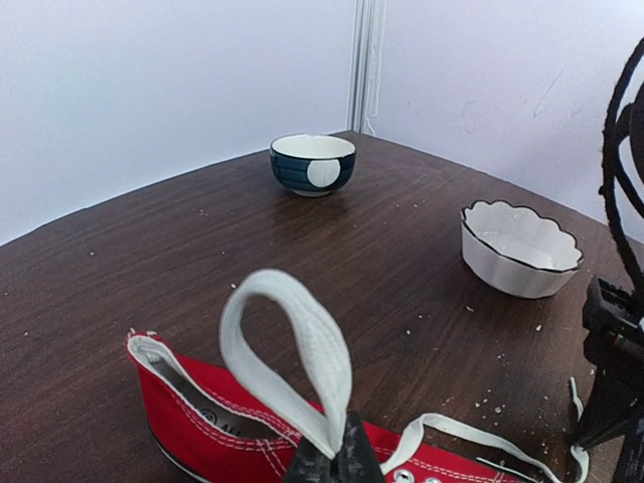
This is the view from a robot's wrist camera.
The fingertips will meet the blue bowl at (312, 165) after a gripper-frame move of 26 millimeters to the left, 20 millimeters up and 329 millimeters forward.
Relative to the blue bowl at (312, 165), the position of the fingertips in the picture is lower.
